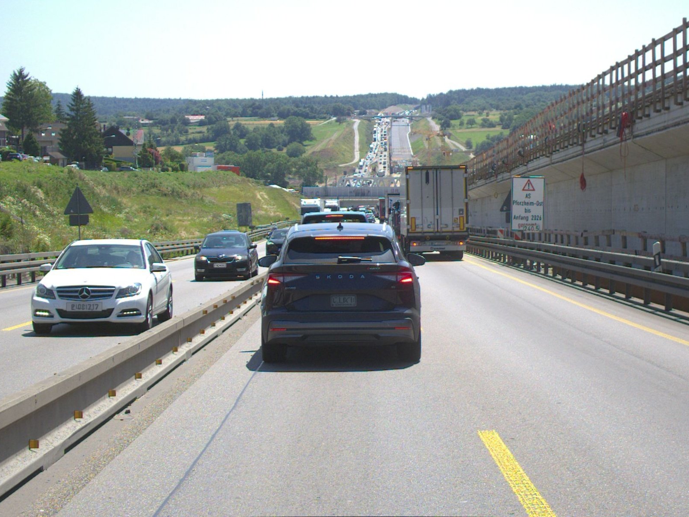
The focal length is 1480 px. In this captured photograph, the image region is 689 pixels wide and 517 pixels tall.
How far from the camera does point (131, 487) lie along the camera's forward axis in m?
8.76

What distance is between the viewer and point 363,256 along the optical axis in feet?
52.2

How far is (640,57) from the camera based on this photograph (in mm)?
42677

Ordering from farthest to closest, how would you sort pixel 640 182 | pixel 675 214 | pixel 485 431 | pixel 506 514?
pixel 640 182
pixel 675 214
pixel 485 431
pixel 506 514

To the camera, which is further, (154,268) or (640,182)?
(640,182)

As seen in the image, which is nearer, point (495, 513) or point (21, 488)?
point (495, 513)

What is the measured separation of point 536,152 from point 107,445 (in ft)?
209

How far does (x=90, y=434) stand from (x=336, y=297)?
5432mm

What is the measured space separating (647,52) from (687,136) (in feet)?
12.2

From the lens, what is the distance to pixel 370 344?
625 inches

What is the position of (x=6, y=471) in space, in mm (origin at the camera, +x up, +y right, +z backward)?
(-1223, -1949, -8539)

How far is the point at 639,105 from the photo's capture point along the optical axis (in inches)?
1727

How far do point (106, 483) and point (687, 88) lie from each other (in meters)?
29.4

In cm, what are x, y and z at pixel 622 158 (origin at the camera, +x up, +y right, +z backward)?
(341, 961, -5082)

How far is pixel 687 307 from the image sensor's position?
2642cm

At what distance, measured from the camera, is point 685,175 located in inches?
1672

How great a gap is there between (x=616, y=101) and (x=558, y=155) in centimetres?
1786

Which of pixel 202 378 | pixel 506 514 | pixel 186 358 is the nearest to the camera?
pixel 506 514

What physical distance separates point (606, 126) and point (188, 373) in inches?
1449

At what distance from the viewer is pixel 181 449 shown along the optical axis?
404 inches

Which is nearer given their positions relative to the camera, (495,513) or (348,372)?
(495,513)

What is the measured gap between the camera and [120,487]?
875 centimetres

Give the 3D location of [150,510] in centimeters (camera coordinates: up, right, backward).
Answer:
(-136, -105, -804)
